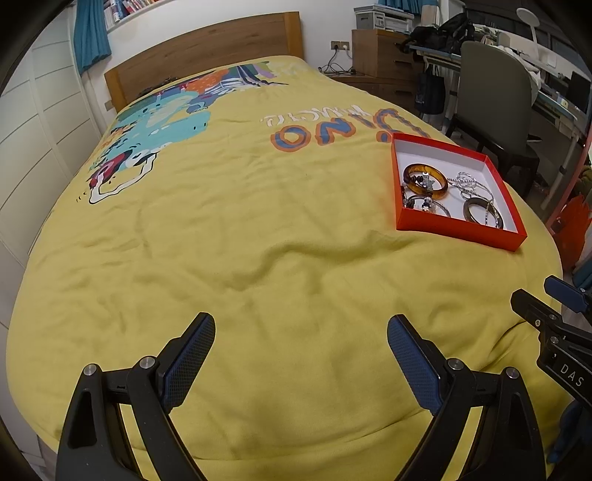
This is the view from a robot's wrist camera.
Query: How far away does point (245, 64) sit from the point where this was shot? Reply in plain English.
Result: Close to 103.4 cm.
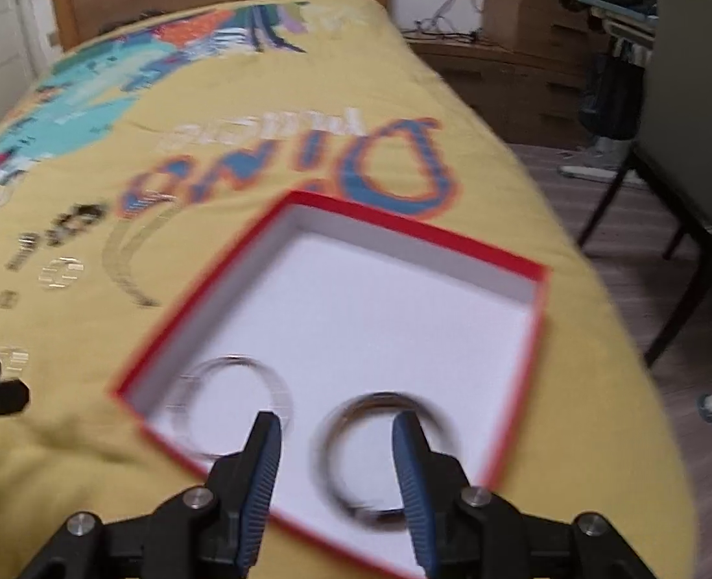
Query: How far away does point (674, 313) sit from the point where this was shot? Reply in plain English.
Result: Close to 63.5 cm.
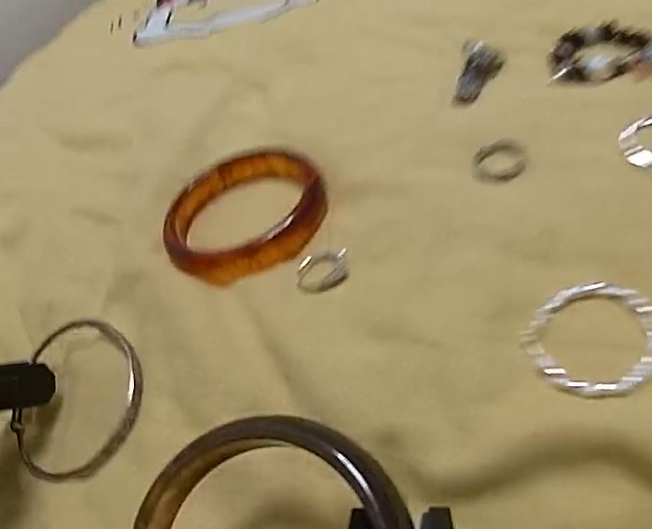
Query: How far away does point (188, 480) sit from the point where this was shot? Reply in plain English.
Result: Close to 13.1 cm.
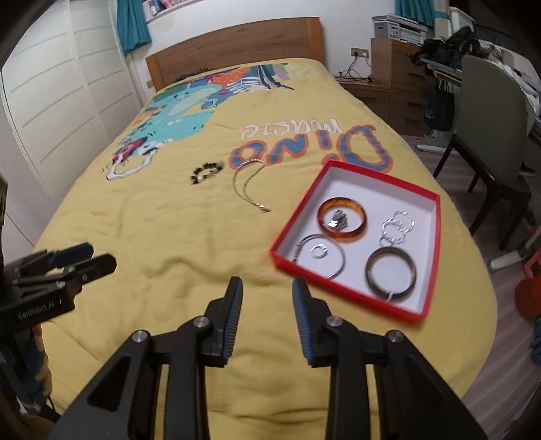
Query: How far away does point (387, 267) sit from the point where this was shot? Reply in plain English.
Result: Close to 23.7 cm.
